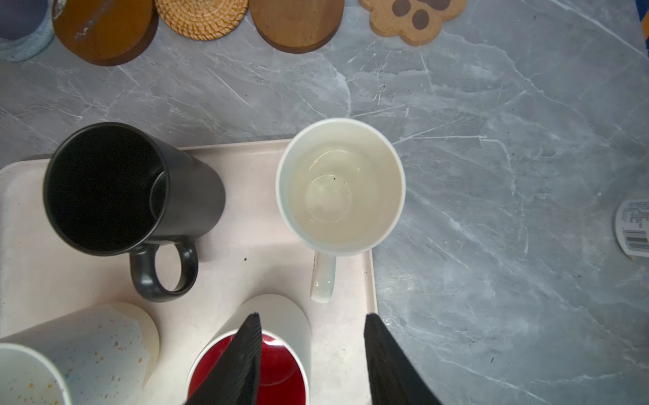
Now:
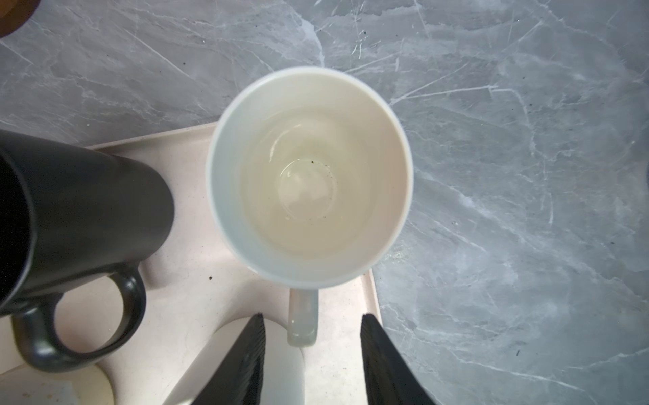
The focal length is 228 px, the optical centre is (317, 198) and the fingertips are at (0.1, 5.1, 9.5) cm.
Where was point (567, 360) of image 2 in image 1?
[535, 373]
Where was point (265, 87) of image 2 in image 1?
[318, 128]
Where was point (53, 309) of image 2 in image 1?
[154, 254]
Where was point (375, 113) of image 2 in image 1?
[384, 151]
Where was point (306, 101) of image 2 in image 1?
[340, 137]
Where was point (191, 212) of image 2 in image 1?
[238, 206]
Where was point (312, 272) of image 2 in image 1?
[333, 248]
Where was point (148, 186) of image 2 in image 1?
[213, 182]
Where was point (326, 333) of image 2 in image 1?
[331, 318]
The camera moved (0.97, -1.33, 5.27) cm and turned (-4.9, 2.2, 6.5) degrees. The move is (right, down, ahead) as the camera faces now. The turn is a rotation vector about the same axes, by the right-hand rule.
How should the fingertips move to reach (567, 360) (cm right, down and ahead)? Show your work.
Same point in image 1: (535, 373)
Lens distortion: small
Without the rotation = (535, 373) rotated by (4.9, -2.2, -6.5) degrees = (524, 316)
Parallax in y = 316 - 360 = -44 px
Pixels from centre = 316 - 198 = 118 px
Depth = (focal length * move down - pixels from centre * move ahead) / parallax = (228 * (-1.33) - 118 * 5.27) / (-44) = (-303.24 - 621.86) / (-44) = -925.1 / (-44) = 21.0 cm
Right of the camera: about 23.1 cm
Down from the camera: about 14.1 cm
Offset = (right, down, depth) - fingertips = (23.1, 14.1, 21.0) - (0.1, 5.1, 9.5) = (23.0, 9.0, 11.5) cm
Would the fingertips close on that exact spot? no
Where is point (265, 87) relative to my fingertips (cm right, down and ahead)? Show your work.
Same point in image 1: (318, 128)
Lens distortion: small
Without the rotation = (318, 128) rotated by (4.9, -2.2, -6.5) degrees = (300, 107)
Parallax in x = 300 - 265 = 35 px
Pixels from centre = 300 - 317 = -17 px
Depth = (focal length * move right - pixels from centre * move ahead) / parallax = (228 * 0.97 - (-17) * 5.27) / 35 = (221.16 - (-89.59)) / 35 = 310.75 / 35 = 8.9 cm
Right of the camera: about -2.0 cm
Down from the camera: about -4.0 cm
Offset = (right, down, depth) - fingertips = (-2.0, -4.0, 8.9) - (0.1, 5.1, 9.5) = (-2.1, -9.1, -0.6) cm
Would the fingertips close on that exact spot? no
